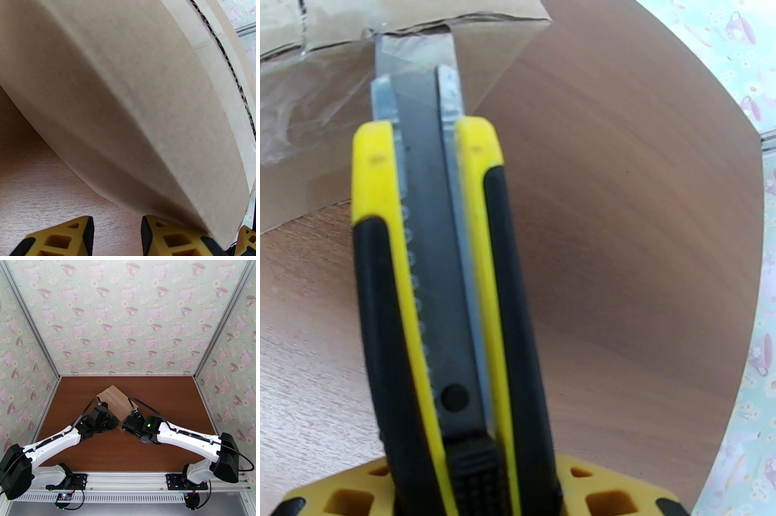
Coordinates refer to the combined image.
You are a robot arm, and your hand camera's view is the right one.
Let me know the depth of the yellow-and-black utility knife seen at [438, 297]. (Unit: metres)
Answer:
about 0.060 metres
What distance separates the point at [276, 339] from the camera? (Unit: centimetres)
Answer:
about 17.5 centimetres
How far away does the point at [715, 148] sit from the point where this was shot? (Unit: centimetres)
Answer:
about 40.6 centimetres
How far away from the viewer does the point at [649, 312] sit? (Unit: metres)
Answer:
about 0.310 metres
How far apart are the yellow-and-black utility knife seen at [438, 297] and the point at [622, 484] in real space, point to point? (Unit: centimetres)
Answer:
about 6.0 centimetres
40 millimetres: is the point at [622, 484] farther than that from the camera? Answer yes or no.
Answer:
yes
